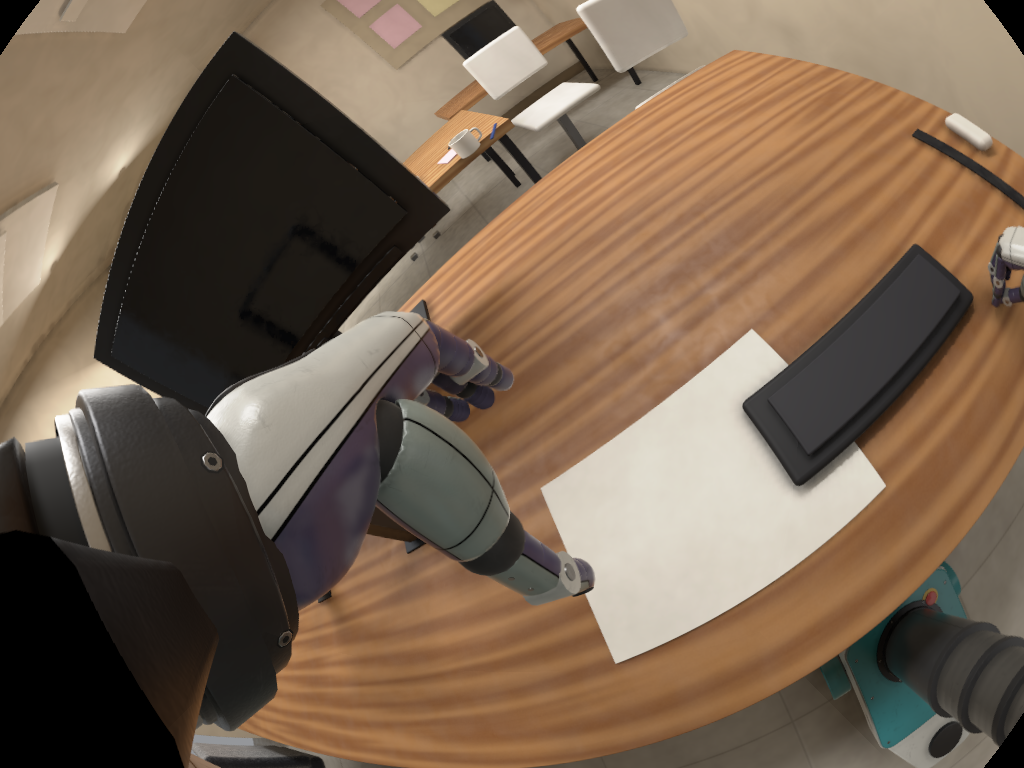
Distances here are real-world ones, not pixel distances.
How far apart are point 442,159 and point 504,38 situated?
1.055 meters

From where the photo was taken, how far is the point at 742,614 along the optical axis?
27.6cm

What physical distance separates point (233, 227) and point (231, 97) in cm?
25.4

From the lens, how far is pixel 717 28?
1.288 m

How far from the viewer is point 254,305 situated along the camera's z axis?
0.641m

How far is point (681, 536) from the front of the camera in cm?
35.6

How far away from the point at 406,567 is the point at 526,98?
4.522 meters

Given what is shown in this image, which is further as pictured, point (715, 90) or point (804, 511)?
point (715, 90)

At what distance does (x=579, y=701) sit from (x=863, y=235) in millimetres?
734

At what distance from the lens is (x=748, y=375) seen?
1.250ft

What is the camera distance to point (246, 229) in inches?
20.88

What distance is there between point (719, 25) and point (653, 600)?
2.936m

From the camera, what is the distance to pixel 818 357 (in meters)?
0.309

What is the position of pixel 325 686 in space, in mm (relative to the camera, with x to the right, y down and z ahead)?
(-436, 707, 571)

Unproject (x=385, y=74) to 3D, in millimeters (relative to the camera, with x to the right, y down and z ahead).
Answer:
(-1316, -3220, 2694)

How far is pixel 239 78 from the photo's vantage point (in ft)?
1.105

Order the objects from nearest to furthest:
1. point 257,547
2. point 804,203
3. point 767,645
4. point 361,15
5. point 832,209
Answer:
point 257,547, point 767,645, point 832,209, point 804,203, point 361,15

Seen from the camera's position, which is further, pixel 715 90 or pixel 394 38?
pixel 394 38

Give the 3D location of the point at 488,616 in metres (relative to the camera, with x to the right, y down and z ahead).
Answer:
(-0.034, 0.333, 0.452)

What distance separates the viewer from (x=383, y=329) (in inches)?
4.02

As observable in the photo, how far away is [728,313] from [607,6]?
1420 millimetres

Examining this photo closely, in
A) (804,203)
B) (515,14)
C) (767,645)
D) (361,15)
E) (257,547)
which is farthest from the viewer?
(515,14)

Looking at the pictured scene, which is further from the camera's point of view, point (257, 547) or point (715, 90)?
point (715, 90)
